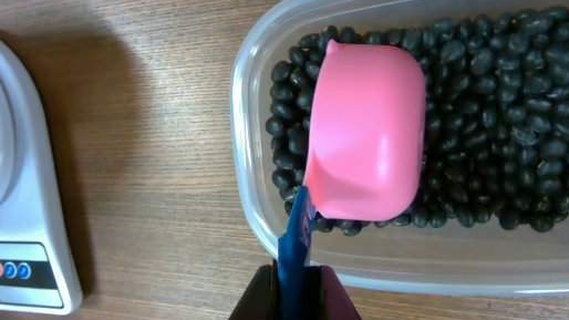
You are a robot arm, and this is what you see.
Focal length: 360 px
Estimate depth: the surface at 200,257. (Unit: cm) Roughly is fine. Digits only. 25
What's the length of the vector from the surface at 417,300 to the surface at 313,3 (cm)? Roughly is fine. Digits only. 18
Distance from camera: which is greater, the surface at 417,300 or the surface at 76,183? surface at 76,183
Depth reading at the surface at 313,3 (cm)? Roughly is fine. Digits only. 13
